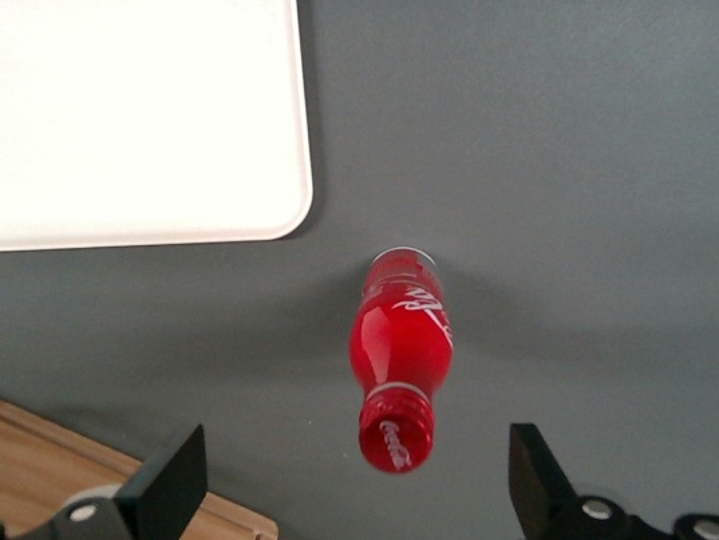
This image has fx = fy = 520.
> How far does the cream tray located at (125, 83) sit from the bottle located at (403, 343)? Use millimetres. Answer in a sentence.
Measured point to point, the bottle located at (403, 343) and the cream tray located at (125, 83) are 250 millimetres apart.
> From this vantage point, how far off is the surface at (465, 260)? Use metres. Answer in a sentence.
In this image, the depth of the surface at (465, 260) is roughly 0.350 metres.
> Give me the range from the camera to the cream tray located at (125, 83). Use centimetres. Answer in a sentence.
The camera sees the cream tray located at (125, 83) at a depth of 33.1 centimetres.
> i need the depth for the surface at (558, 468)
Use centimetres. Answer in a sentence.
From the lens, the surface at (558, 468) is about 11.0 centimetres away.
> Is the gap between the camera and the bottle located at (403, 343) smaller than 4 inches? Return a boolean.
false
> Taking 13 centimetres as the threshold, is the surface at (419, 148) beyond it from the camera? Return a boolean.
true
